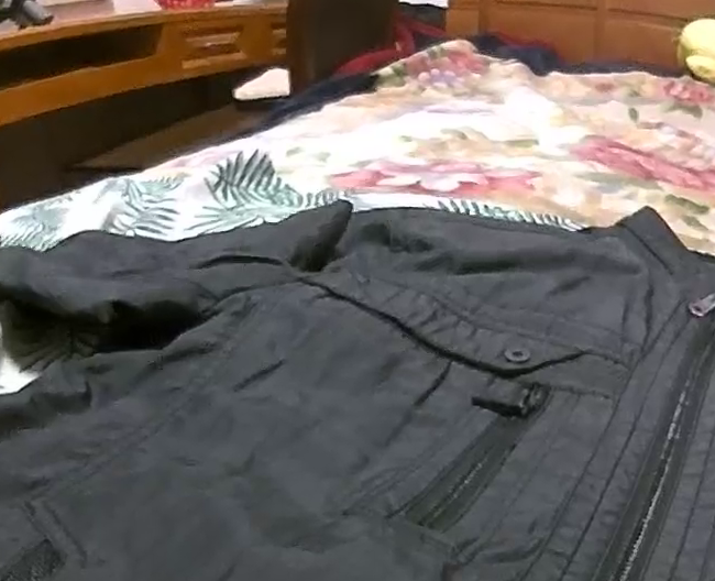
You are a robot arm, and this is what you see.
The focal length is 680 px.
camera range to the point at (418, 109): 1172 millimetres
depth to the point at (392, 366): 297 millimetres
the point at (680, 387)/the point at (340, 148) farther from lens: the point at (340, 148)
